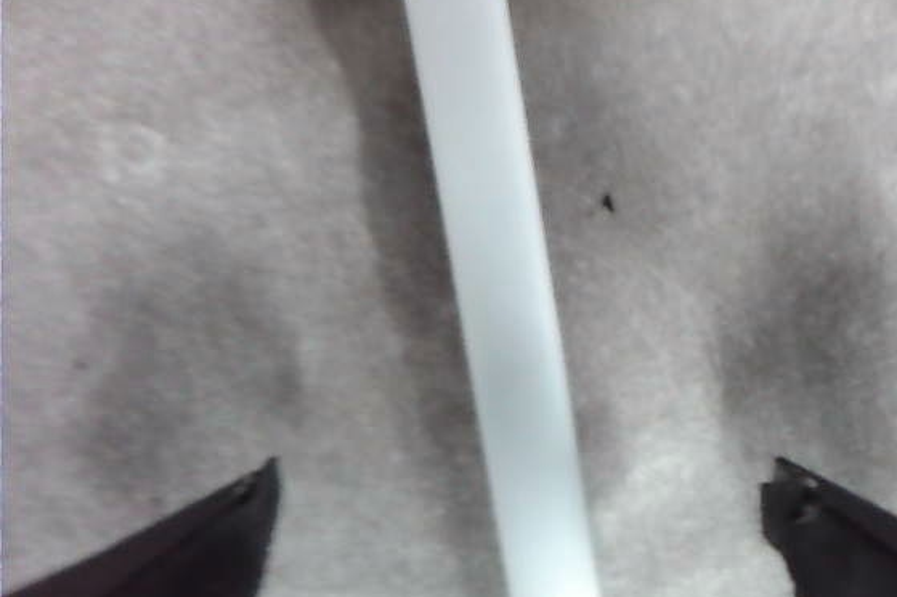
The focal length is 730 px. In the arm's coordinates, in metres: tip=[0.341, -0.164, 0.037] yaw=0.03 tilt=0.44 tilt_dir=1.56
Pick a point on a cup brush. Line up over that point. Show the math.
Cup brush: pixel (504, 402)
Going straight down, the gripper lands at: (524, 474)
Gap right in the picture ≈ -0.005 m
Gap up in the picture ≈ 0.014 m
Picture right, in the arm's axes = (cos(yaw), sin(yaw)) = (cos(0.03), sin(0.03)) = (1.000, 0.030)
Picture up, in the arm's axes = (-sin(yaw), cos(yaw)) = (-0.030, 1.000)
Move = gap right × picture right + gap up × picture up = -0.005 × (1.000, 0.030) + 0.014 × (-0.030, 1.000) = (-0.005, 0.014) m
New position = tip + move = (0.341, -0.164) + (-0.005, 0.014) = (0.336, -0.150) m
Distance to move = √((-0.005)² + 0.014²) = 0.015 m
Already lined up (within 0.02 m)? 0.015 < 0.02, so yes
